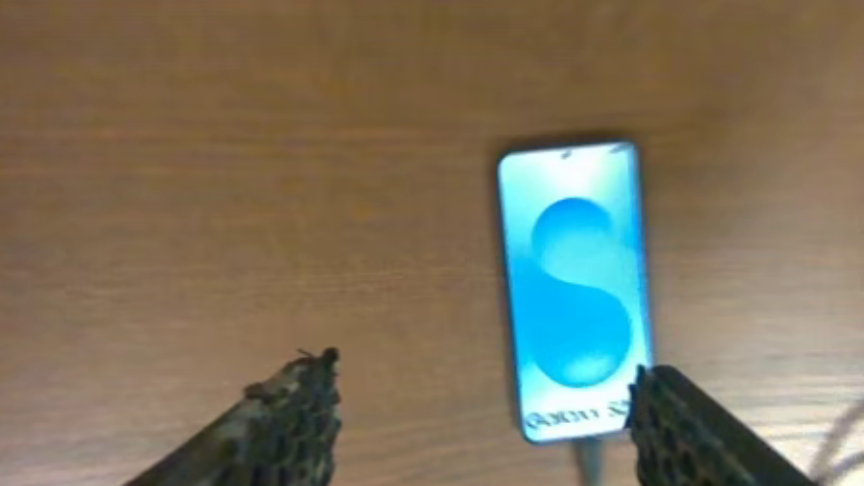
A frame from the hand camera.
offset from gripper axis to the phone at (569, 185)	Right 1.5 inches, down 3.1 inches
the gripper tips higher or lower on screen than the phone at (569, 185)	Lower
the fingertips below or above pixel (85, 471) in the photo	Above
